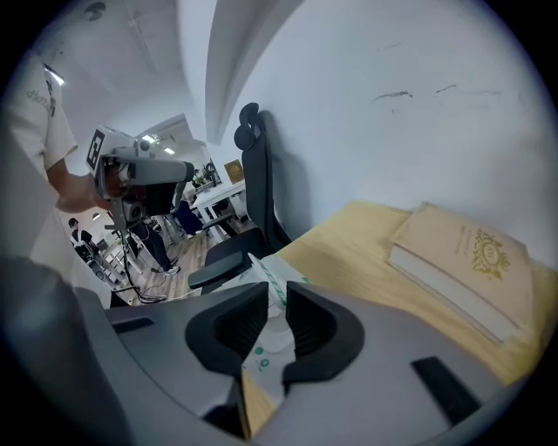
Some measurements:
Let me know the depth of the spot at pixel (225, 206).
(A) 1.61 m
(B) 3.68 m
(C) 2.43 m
C
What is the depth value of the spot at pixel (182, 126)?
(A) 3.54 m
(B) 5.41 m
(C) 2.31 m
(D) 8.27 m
A
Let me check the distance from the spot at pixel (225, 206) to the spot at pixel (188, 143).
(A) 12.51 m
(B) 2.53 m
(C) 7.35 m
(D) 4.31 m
D
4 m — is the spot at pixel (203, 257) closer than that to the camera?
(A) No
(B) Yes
B
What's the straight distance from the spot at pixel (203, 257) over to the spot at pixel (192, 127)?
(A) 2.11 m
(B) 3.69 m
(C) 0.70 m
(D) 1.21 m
A
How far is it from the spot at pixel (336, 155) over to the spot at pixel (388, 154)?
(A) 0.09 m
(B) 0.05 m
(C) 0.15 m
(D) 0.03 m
C
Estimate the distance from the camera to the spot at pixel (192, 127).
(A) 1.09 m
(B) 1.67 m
B
